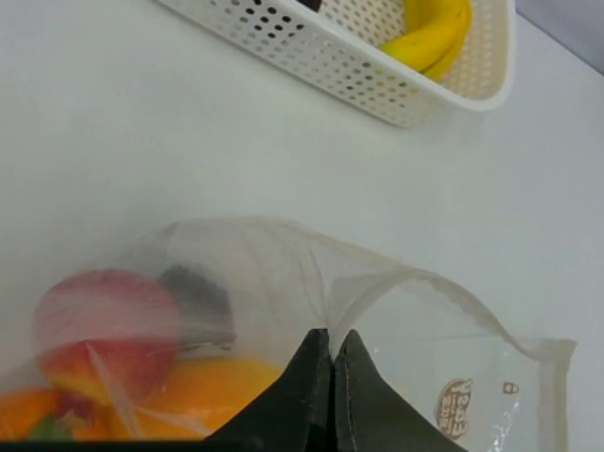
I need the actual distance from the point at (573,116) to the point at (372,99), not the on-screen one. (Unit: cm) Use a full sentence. The segment joining the point at (573,116) and the point at (372,99) has a length of 37 centimetres.
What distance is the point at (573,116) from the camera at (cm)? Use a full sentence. Seen from the camera, the point at (573,116) lies at a depth of 72 centimetres.
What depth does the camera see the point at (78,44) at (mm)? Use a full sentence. The camera sees the point at (78,44) at a depth of 390 millimetres.
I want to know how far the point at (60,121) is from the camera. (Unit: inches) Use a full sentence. The point at (60,121) appears at a camera distance of 14 inches.
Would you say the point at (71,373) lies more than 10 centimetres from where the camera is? Yes.
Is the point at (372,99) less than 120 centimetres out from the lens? Yes.
